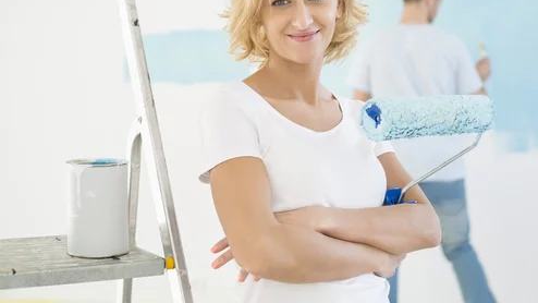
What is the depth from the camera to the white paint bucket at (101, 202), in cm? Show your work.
Opposite edges: (98, 158), (98, 258)
Real size parallel to the image plane ~ 13.6 cm
Apparent size = 258 - 158 = 100 px
Focal length ~ 1350 px
Distance from the camera = focal length * real size / apparent size = 1350 * 13.6 / 100 = 183.6 cm
